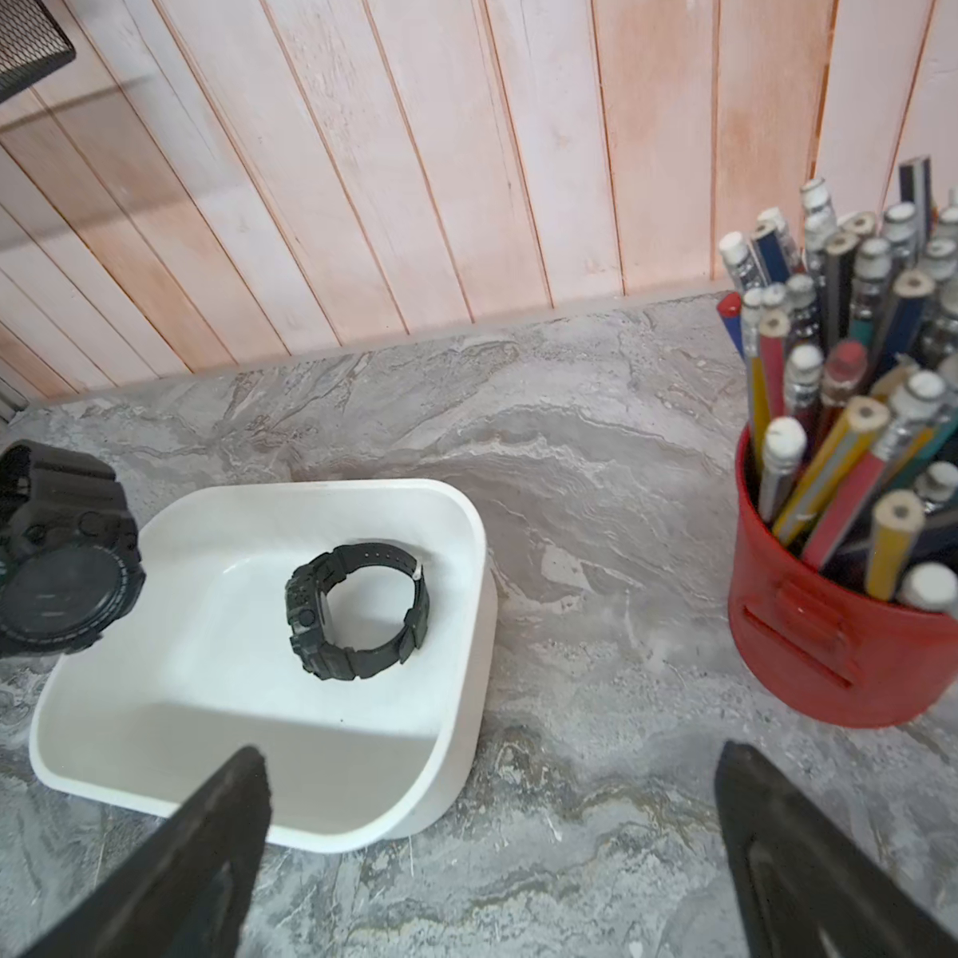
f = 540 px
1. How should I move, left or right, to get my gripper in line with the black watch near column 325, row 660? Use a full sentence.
Compared with the jaws, the black watch near column 325, row 660 is off to the left.
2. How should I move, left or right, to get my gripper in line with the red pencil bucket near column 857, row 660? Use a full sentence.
Compared with the jaws, the red pencil bucket near column 857, row 660 is off to the right.
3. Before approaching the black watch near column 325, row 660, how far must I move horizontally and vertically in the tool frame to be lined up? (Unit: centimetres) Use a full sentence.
In the gripper's frame, pointing the fingers straight at the black watch near column 325, row 660 calls for a shift of 9.6 centimetres to the left and 12.7 centimetres down.
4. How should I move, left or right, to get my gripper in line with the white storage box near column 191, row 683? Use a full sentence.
Compared with the jaws, the white storage box near column 191, row 683 is off to the left.
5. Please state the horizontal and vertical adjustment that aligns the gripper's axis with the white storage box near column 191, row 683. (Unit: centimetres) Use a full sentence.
Aligning the claw with the white storage box near column 191, row 683 in the gripper's own frame takes 20.0 centimetres to the left and 18.0 centimetres down.
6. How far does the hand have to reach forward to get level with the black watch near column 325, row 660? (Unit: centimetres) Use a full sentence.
The approach depth from the fingertips to the black watch near column 325, row 660 is about 15.4 centimetres.
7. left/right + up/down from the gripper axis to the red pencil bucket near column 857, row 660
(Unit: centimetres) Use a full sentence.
To line the gripper up with the red pencil bucket near column 857, row 660 in its own frame, it should move 12.1 centimetres to the right and 4.6 centimetres down.
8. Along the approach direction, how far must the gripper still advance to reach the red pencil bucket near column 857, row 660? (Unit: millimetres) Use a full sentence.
For the fingertips to be even with the red pencil bucket near column 857, row 660, the arm must advance 74 millimetres.
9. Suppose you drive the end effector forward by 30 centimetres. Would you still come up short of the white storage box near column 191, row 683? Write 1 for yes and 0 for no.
0
